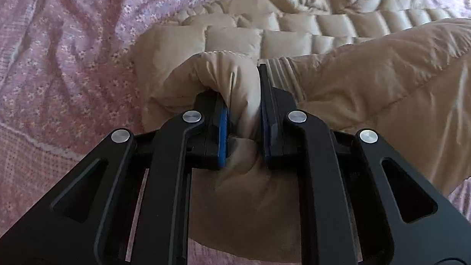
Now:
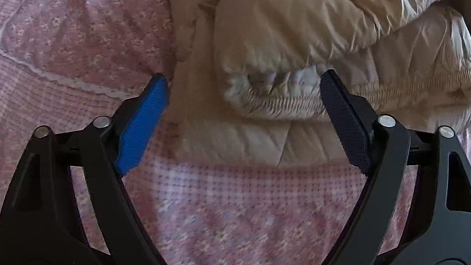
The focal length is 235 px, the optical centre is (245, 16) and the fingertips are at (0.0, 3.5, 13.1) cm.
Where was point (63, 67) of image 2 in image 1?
[54, 137]
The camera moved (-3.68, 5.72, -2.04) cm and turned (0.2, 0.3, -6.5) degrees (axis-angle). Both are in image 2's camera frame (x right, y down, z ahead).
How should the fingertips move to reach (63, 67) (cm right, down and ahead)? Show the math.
Match in image 1: (54, 137)
Lens distortion: too large to triangulate
Depth by eye ≈ 18.5 cm
Right of the camera ≈ -18.9 cm
Down from the camera ≈ 5.2 cm
From the fingertips = (right, down, depth) − fingertips = (-18.9, 5.2, 18.5) − (0.0, 3.5, 13.1) = (-18.9, 1.7, 5.4) cm
Between the fingers? no
